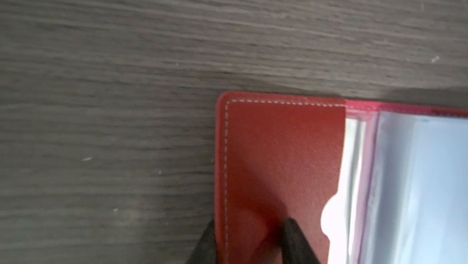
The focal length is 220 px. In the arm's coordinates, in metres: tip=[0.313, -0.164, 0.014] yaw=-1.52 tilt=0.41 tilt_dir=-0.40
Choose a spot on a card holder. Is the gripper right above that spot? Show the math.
Card holder: pixel (298, 146)
Going straight down, the gripper lands at: (245, 236)
Offset right in the picture: about 0.020 m
Offset up in the picture: about 0.037 m
Picture right, in the arm's axes = (cos(yaw), sin(yaw)) = (cos(-1.52), sin(-1.52)) = (0.051, -0.999)
Picture up, in the arm's axes = (-sin(yaw), cos(yaw)) = (0.999, 0.051)
Move = offset right * picture right + offset up * picture up = 0.020 * (0.051, -0.999) + 0.037 * (0.999, 0.051) = (0.038, -0.018) m
Goal = tip + move = (0.313, -0.164) + (0.038, -0.018) = (0.351, -0.182) m
Length of the move = sqrt(0.038^2 + (-0.018)^2) = 0.042 m
Lined up (within 0.02 m)? 0.042 >= 0.02, so no
